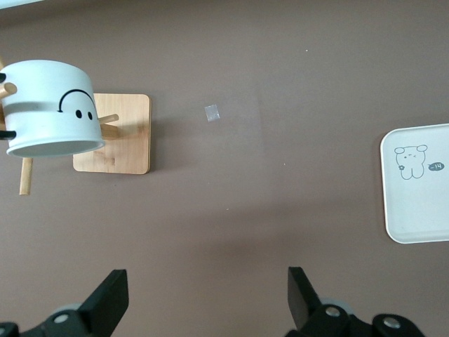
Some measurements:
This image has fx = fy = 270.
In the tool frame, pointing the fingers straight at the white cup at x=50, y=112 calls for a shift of 16.7 cm left and 11.2 cm up.
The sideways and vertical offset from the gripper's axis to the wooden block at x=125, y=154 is 19.7 cm left and 6.2 cm up.
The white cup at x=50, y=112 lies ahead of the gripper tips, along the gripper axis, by 11.6 cm.
